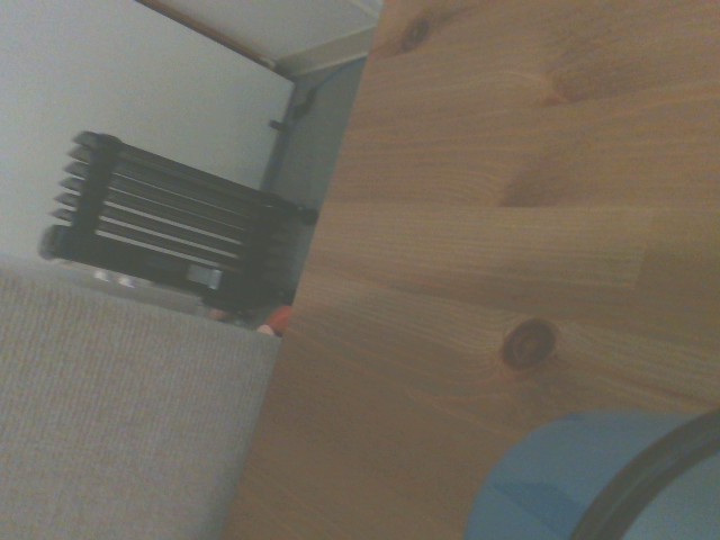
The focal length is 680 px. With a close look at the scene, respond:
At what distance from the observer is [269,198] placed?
1.80 m

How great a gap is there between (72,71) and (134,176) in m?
0.35

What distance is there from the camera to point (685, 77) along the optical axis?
250 millimetres

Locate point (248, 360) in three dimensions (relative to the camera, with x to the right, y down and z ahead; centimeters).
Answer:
(-7.2, 5.9, 44.0)

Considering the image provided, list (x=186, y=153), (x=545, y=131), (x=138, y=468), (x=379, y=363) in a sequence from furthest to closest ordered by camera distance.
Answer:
(x=186, y=153) → (x=138, y=468) → (x=379, y=363) → (x=545, y=131)

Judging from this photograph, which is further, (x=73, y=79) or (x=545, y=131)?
(x=73, y=79)

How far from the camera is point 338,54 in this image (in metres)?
1.82

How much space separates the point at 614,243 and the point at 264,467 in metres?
0.23

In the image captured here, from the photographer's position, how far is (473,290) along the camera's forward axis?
30.4 centimetres

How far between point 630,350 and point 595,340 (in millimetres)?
14

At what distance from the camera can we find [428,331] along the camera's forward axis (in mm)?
319

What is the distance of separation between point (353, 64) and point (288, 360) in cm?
155.7

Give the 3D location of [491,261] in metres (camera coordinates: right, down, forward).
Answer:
(0.058, -0.004, 0.300)

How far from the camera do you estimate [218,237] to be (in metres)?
1.72

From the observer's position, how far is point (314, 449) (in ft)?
1.18

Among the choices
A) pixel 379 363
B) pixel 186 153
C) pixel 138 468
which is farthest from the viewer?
pixel 186 153

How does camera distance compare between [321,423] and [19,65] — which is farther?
[19,65]

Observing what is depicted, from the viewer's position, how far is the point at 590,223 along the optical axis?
265 millimetres

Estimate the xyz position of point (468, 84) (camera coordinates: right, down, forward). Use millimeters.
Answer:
(55, -93, 345)

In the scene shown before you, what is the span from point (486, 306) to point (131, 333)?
0.708 feet

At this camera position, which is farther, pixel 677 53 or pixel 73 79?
pixel 73 79

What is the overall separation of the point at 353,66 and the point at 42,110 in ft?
2.61

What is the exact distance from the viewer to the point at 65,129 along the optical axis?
5.679 ft
